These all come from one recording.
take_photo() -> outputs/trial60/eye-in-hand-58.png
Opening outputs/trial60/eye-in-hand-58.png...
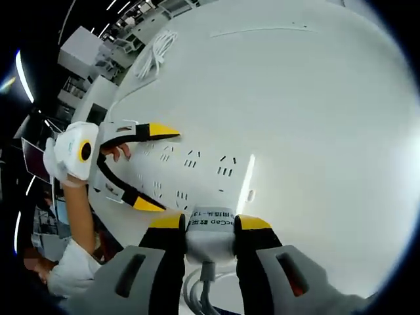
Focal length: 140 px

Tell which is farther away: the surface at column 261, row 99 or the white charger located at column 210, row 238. the surface at column 261, row 99
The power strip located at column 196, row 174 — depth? 6.2 inches
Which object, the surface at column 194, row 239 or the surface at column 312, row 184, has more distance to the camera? the surface at column 312, row 184
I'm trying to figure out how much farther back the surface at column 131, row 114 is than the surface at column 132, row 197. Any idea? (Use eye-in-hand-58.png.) 5.9 inches
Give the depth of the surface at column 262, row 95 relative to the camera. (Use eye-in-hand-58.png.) 7.0 inches
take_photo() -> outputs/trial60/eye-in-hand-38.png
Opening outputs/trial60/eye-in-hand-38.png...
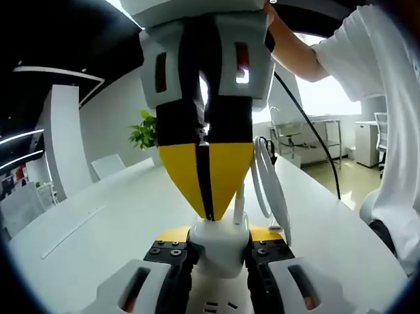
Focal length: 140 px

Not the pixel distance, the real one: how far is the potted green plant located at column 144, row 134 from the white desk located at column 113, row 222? 25.0 inches
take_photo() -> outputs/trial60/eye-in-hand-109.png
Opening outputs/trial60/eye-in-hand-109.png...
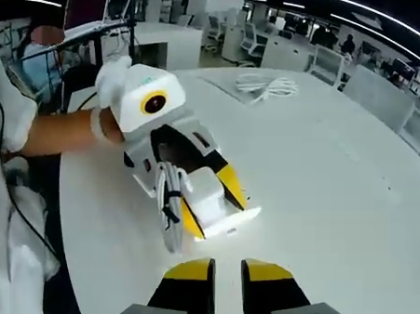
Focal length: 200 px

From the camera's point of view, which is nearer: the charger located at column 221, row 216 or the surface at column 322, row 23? the charger located at column 221, row 216
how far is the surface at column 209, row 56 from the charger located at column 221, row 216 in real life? 161.8 inches
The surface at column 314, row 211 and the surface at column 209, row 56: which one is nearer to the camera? the surface at column 314, row 211
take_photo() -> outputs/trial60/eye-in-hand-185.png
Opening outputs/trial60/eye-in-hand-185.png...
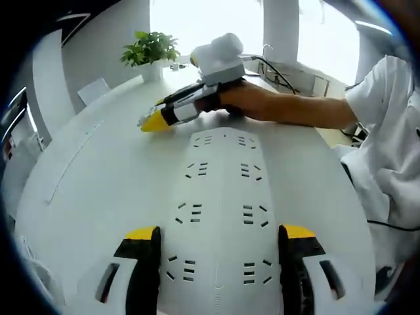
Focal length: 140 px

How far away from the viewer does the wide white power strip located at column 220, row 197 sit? 4.4 inches
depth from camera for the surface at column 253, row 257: 3.0 inches
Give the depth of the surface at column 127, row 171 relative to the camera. 6.7 inches
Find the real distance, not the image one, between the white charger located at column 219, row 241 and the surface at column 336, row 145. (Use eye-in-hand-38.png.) 103.1 inches
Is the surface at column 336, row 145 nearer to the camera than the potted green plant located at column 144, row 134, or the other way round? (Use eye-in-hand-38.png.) the potted green plant located at column 144, row 134
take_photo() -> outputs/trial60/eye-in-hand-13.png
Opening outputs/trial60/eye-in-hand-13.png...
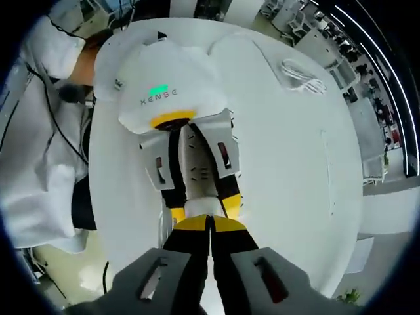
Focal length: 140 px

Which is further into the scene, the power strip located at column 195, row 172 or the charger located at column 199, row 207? the power strip
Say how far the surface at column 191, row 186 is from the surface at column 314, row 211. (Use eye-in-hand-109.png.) 7.8 inches
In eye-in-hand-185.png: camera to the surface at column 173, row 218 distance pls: 3.9 inches
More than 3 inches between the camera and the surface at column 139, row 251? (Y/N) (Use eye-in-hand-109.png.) Y
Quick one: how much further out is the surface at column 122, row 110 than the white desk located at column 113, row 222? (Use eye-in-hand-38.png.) 82.2 inches
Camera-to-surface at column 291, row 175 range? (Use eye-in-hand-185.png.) 6.3 inches
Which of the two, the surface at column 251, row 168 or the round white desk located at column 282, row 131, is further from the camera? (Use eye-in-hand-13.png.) the round white desk located at column 282, row 131
